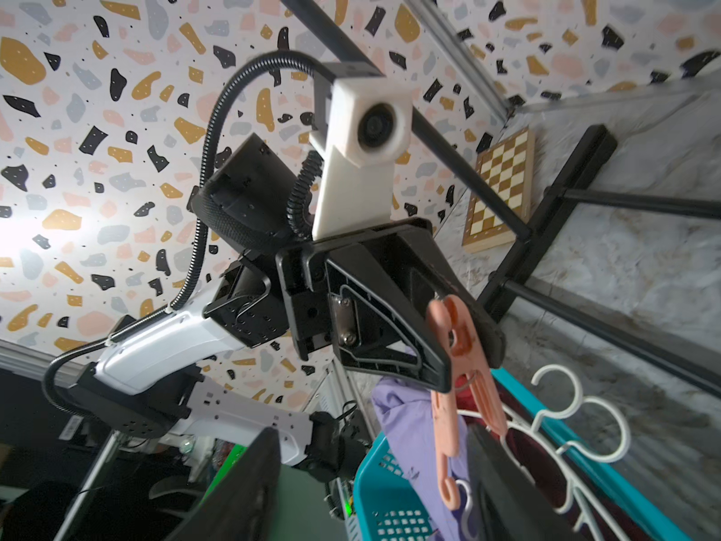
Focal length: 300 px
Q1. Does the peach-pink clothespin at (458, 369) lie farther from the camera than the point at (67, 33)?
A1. no

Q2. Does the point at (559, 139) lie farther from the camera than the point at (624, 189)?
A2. yes

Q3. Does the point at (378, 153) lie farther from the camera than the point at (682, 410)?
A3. no

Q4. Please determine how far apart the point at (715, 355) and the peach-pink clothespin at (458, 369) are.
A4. 339 millimeters

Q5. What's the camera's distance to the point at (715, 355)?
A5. 274 millimeters

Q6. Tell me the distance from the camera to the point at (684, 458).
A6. 262 millimeters

